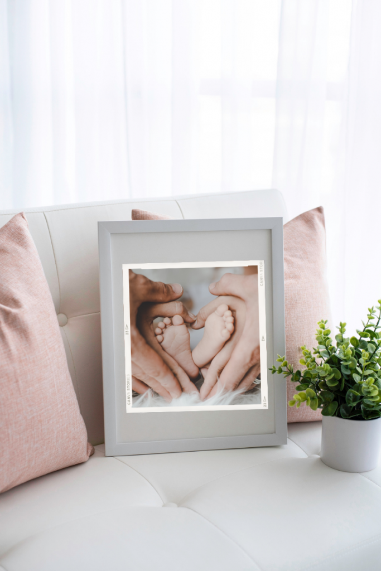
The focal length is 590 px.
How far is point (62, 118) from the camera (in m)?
1.53
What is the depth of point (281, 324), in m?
1.07
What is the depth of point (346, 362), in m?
0.91
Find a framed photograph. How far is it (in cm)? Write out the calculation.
Pixel: (192, 334)
Opposite edges: (189, 449), (194, 219)
Apparent size = sqrt((194 - 189)^2 + (449 - 219)^2) = 230 px
Actual size: about 41.2 cm
Depth = focal length * actual size / apparent size = 590 * 41.2 / 230 = 105.7 cm
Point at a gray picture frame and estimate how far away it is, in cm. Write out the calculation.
Pixel: (112, 332)
Opposite edges: (186, 450), (191, 221)
Apparent size = sqrt((191 - 186)^2 + (450 - 221)^2) = 229 px
Actual size: about 41.0 cm
Depth = focal length * actual size / apparent size = 590 * 41.0 / 229 = 105.6 cm
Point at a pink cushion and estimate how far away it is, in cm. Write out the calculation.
Pixel: (298, 291)
Opposite edges: (287, 223), (318, 419)
Apparent size = sqrt((318 - 287)^2 + (419 - 223)^2) = 198 px
Actual size: about 37.9 cm
Depth = focal length * actual size / apparent size = 590 * 37.9 / 198 = 112.9 cm
